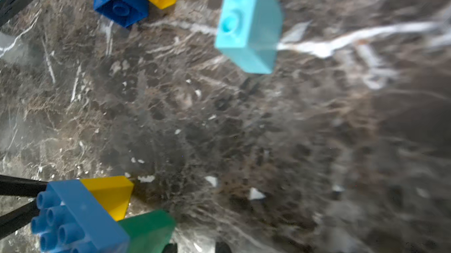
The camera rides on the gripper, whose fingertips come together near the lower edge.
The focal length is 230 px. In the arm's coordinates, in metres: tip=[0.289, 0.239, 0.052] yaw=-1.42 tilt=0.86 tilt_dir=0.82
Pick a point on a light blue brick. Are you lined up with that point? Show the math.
Light blue brick: pixel (249, 20)
Going straight down, the gripper lands at: (237, 229)
Error right in the picture ~ 0.028 m
Error up in the picture ~ 0.089 m
Picture right, in the arm's axes = (cos(yaw), sin(yaw)) = (cos(-1.42), sin(-1.42)) = (0.150, -0.989)
Picture up, in the arm's axes = (-sin(yaw), cos(yaw)) = (0.989, 0.150)
Move = error right * picture right + error up * picture up = 0.028 * (0.150, -0.989) + 0.089 * (0.989, 0.150) = (0.092, -0.014) m
Target = tip + move = (0.289, 0.239) + (0.092, -0.014) = (0.381, 0.225) m
Length of the move = sqrt(0.092**2 + (-0.014)**2) = 0.093 m
Lined up (within 0.02 m)? 0.093 >= 0.02, so no
